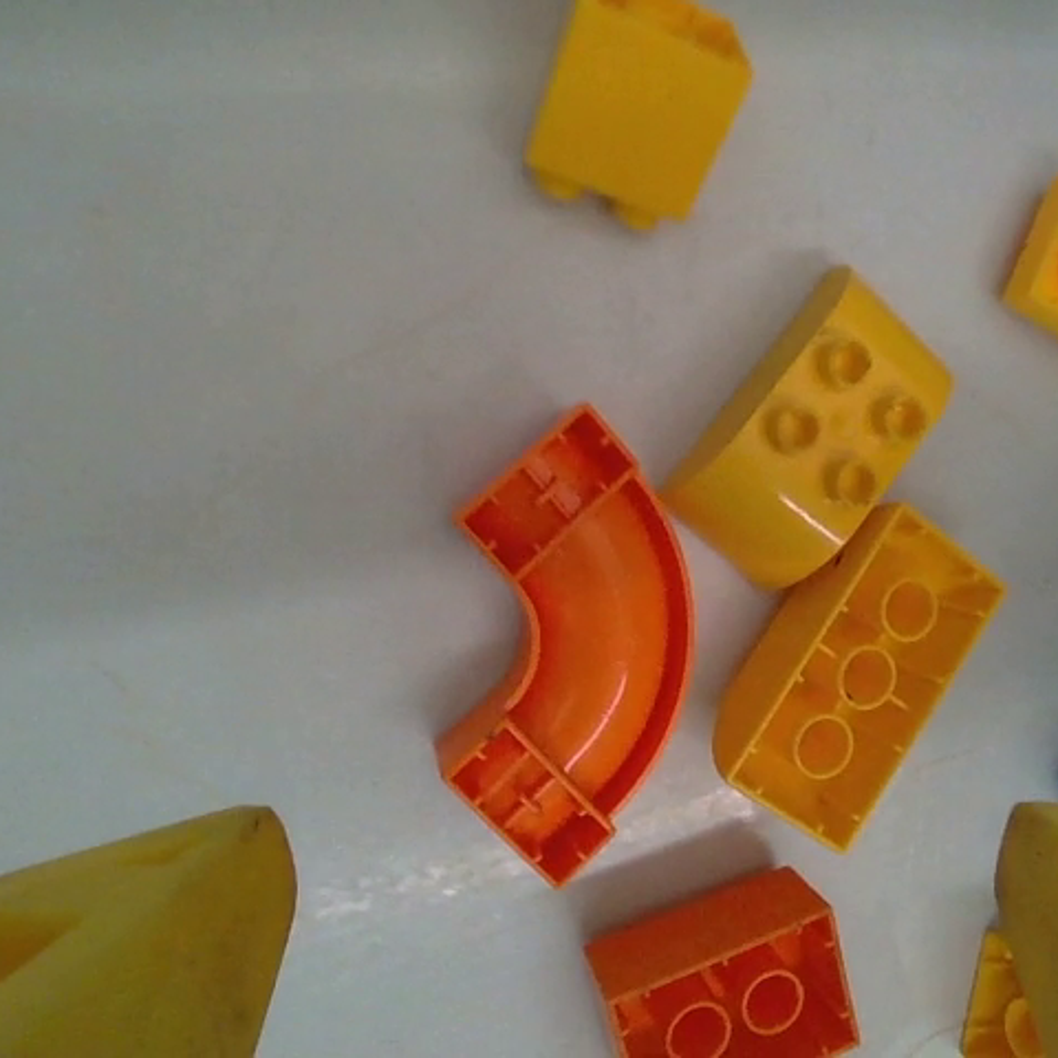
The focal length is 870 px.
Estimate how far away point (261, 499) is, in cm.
15.6
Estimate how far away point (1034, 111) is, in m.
0.196
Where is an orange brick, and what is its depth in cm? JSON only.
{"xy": [721, 970], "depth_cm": 17.2}
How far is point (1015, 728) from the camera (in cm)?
20.7
